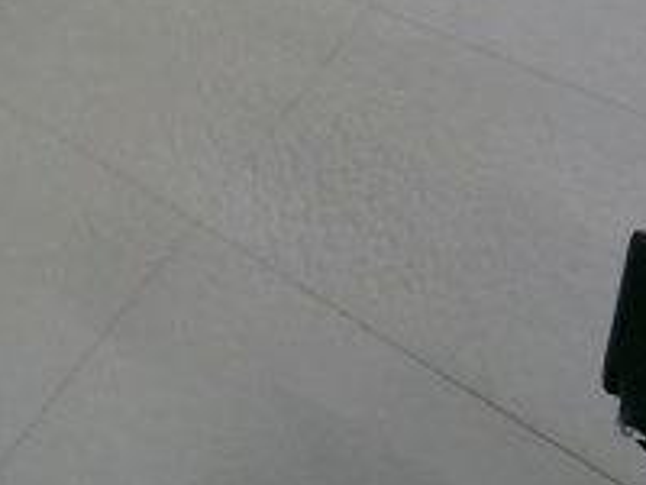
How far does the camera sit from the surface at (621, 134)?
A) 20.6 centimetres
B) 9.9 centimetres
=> A
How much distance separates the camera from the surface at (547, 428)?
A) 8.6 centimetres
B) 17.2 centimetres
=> B
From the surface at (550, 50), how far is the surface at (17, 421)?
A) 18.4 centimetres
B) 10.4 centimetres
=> A
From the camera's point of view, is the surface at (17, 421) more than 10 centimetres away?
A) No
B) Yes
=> B
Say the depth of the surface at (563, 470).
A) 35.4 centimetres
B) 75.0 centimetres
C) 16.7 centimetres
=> C
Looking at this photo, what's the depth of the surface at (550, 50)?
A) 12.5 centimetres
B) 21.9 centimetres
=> B
